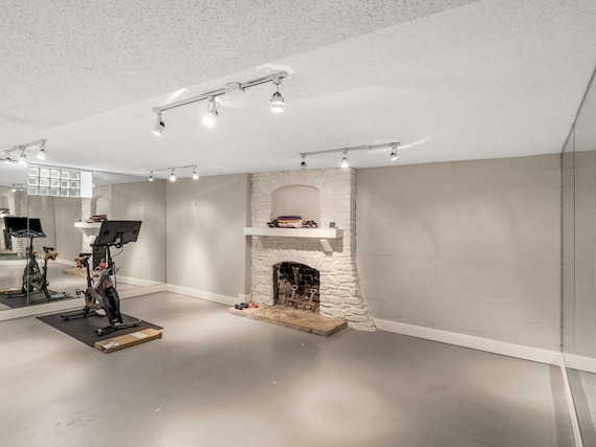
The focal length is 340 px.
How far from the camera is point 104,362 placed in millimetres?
3765

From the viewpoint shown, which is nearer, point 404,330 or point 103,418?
point 103,418

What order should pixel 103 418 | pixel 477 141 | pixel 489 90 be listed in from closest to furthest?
1. pixel 489 90
2. pixel 103 418
3. pixel 477 141

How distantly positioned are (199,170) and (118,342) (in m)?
3.05

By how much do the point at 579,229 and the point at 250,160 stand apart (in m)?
3.71

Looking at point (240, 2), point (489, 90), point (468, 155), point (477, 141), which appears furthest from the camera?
point (468, 155)

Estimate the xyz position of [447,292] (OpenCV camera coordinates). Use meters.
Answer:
(2.03, 0.94, 4.77)

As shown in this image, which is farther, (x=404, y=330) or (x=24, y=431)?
(x=404, y=330)

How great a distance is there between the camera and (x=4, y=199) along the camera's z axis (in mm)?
5454

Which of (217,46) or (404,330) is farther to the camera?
(404,330)

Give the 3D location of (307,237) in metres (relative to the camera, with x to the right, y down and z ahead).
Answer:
(0.14, 0.22, 5.46)

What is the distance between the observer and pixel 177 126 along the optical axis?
310 centimetres

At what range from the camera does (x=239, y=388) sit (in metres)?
3.31

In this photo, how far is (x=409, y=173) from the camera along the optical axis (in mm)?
5025

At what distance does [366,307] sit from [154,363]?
307 cm

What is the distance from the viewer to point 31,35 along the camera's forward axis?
1.23 meters

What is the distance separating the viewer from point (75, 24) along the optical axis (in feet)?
3.81

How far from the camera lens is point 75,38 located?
1.26 meters

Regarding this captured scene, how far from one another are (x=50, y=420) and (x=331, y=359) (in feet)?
9.04

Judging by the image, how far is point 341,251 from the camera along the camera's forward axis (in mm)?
5373

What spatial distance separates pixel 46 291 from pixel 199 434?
15.5 feet

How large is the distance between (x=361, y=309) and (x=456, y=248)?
1.60 meters

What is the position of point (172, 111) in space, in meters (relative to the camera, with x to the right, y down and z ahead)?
(-0.99, -0.88, 2.67)
